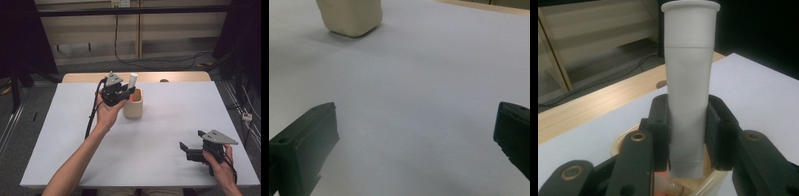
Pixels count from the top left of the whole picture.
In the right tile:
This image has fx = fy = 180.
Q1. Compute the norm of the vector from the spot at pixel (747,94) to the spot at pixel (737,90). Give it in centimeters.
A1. Around 2.3 cm

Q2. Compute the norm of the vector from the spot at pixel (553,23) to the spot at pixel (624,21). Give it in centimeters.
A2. Around 54.3 cm

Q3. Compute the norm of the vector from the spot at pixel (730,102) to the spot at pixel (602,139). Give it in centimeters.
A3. Around 24.7 cm

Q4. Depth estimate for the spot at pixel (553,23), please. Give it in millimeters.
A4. Around 1140 mm

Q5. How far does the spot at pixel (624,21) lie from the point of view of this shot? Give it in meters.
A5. Around 1.507 m

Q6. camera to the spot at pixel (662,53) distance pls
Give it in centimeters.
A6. Around 181.4 cm

